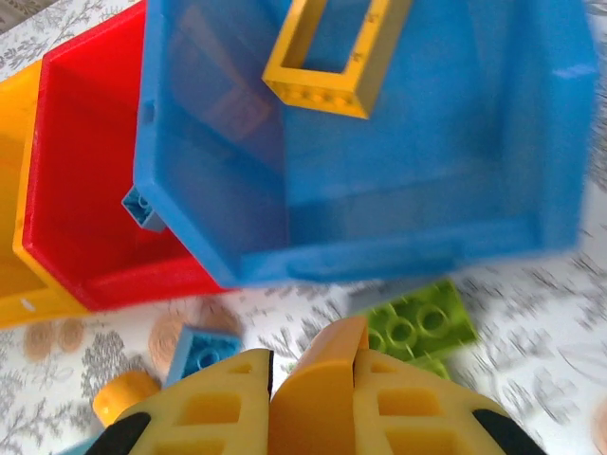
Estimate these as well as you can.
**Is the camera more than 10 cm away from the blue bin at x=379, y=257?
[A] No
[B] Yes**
B

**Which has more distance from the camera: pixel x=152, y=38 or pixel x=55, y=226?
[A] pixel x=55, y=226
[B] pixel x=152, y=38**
A

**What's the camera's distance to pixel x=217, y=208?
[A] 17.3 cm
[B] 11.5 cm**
A

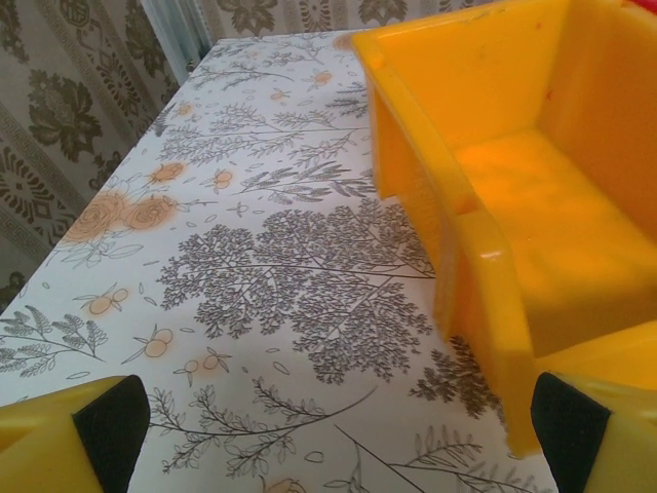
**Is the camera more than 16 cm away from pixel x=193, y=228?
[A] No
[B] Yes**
B

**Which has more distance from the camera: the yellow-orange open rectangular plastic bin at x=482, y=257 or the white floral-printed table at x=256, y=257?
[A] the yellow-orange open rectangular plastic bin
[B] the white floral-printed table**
B

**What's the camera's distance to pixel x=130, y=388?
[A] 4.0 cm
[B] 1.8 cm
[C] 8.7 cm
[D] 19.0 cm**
C

